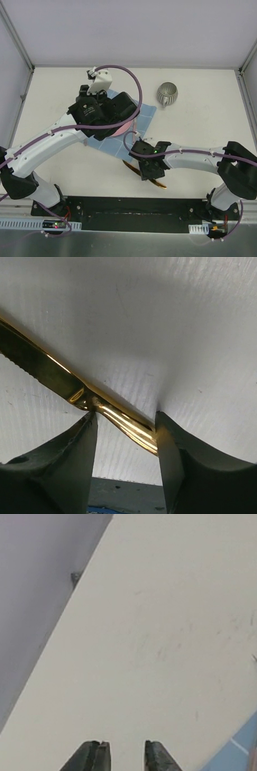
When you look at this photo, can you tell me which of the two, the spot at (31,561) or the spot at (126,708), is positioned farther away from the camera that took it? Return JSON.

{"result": "spot at (31,561)"}

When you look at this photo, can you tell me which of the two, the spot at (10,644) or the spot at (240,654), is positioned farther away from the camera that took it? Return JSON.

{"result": "spot at (10,644)"}

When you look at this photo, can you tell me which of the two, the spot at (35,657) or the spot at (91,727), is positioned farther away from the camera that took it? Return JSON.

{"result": "spot at (35,657)"}

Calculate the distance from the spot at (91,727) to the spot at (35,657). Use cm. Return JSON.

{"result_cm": 17.9}

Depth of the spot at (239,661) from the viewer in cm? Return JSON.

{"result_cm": 55.0}

